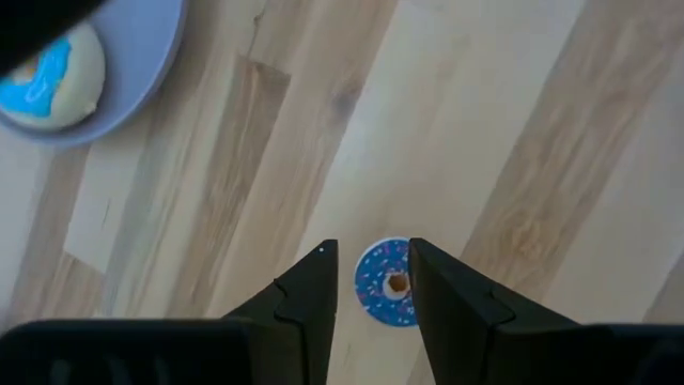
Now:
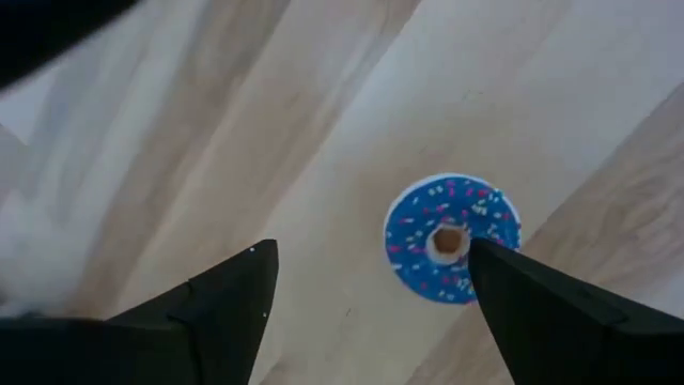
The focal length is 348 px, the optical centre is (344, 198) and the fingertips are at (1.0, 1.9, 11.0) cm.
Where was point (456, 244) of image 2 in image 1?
[403, 284]
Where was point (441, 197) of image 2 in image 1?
[382, 255]
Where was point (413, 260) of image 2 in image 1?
[376, 301]
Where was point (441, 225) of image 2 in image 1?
[389, 273]
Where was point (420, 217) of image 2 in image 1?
[373, 271]
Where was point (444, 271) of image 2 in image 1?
[398, 304]
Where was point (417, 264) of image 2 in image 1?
[379, 303]
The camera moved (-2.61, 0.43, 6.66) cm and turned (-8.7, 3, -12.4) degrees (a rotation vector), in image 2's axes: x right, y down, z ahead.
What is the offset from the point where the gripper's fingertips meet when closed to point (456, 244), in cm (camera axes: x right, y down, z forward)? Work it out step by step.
Same point in image 1: (403, 284)
Lens distortion: small
Without the rotation = (403, 284) rotated by (8.7, -3, 12.4) degrees = (370, 238)
Shift in x = 370 - 456 = -86 px
Pixels from centre = 370 - 344 = 26 px
Depth = (focal length · move right - pixels from centre · move ahead) / shift = (348 · (-2.61) - 26 · 6.66) / (-86) = (-908.28 - 173.16) / (-86) = -1081.44 / (-86) = 12.6 cm
Right of the camera = (x - centre x) · depth / focal length = (456 - 344) · 12.6 / 348 = 4.1 cm
Down from the camera = (y - centre y) · depth / focal length = (244 - 198) · 12.6 / 348 = 1.7 cm
Offset = (right, down, depth) - fingertips = (4.1, 1.7, 12.6) - (1.0, 1.9, 11.0) = (3.1, -0.2, 1.6) cm
Between the fingers? no
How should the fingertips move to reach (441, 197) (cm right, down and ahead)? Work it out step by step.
Same point in image 1: (382, 255)
Lens distortion: small
Without the rotation = (382, 255) rotated by (8.7, -3, 12.4) degrees = (356, 207)
Shift in x = 356 - 441 = -85 px
Pixels from centre = 356 - 344 = 12 px
Depth = (focal length · move right - pixels from centre · move ahead) / shift = (348 · (-2.61) - 12 · 6.66) / (-85) = (-908.28 - 79.92) / (-85) = -988.2 / (-85) = 11.6 cm
Right of the camera = (x - centre x) · depth / focal length = (441 - 344) · 11.6 / 348 = 3.2 cm
Down from the camera = (y - centre y) · depth / focal length = (197 - 198) · 11.6 / 348 = 0.0 cm
Offset = (right, down, depth) - fingertips = (3.2, 0.0, 11.6) - (1.0, 1.9, 11.0) = (2.2, -1.9, 0.6) cm
Between the fingers? maybe
